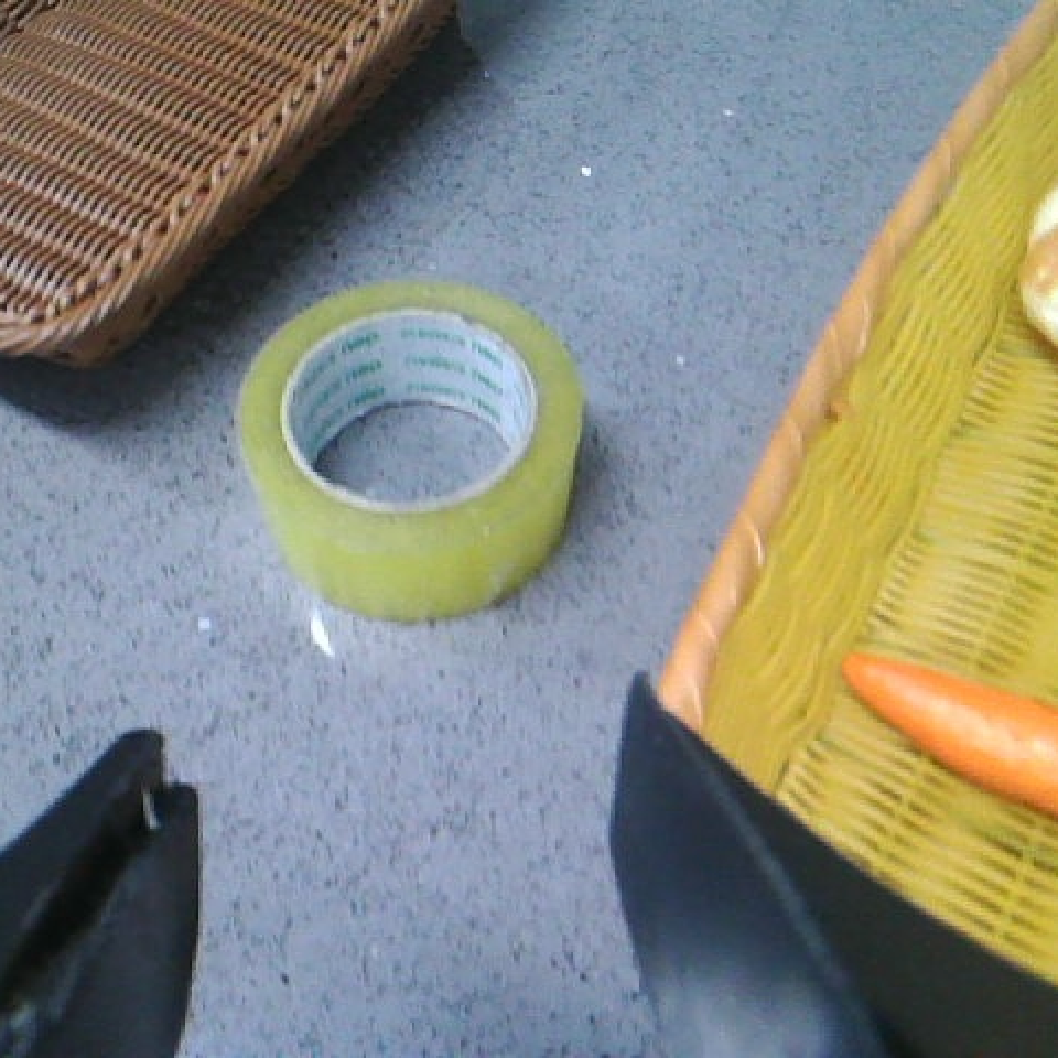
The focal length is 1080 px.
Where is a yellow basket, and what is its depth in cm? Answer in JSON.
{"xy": [915, 516], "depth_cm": 35.2}
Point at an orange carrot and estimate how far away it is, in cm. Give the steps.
Pixel: (1023, 748)
Endpoints: (956, 769), (990, 688)
Apparent size = √((990 - 956)² + (769 - 688)²) = 88 px
Real size ≈ 2.4 cm
Distance from the camera = focal length · real size / apparent size = 1080 · 2.4 / 88 = 29.5 cm
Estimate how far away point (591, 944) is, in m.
0.30
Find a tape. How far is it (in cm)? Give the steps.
Pixel: (391, 342)
Endpoints: (411, 283), (411, 620)
Apparent size = 620 - 283 = 337 px
Real size ≈ 11.6 cm
Distance from the camera = focal length · real size / apparent size = 1080 · 11.6 / 337 = 37.2 cm
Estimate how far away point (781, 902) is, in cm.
7.6
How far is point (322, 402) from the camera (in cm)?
38.2
